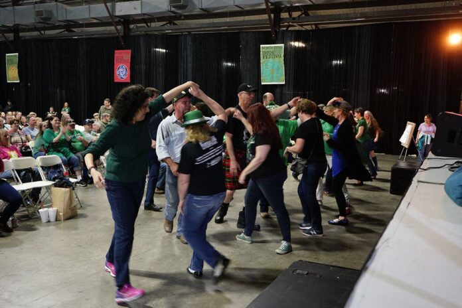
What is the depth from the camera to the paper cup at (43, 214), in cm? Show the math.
Edges: (43, 208), (44, 222)
True size parallel to the image plane ≈ 18.2 cm
Size in pixels = √((44 − 43)² + (222 − 208)²) = 14 px
Focal length ≈ 410 px
Depth = focal length × true size / size in pixels = 410 × 18.2 / 14 = 533.0 cm
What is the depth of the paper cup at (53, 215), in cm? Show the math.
Edges: (52, 207), (52, 222)
True size parallel to the image plane ≈ 18.2 cm
Size in pixels = 222 − 207 = 15 px
Depth = focal length × true size / size in pixels = 410 × 18.2 / 15 = 497.5 cm
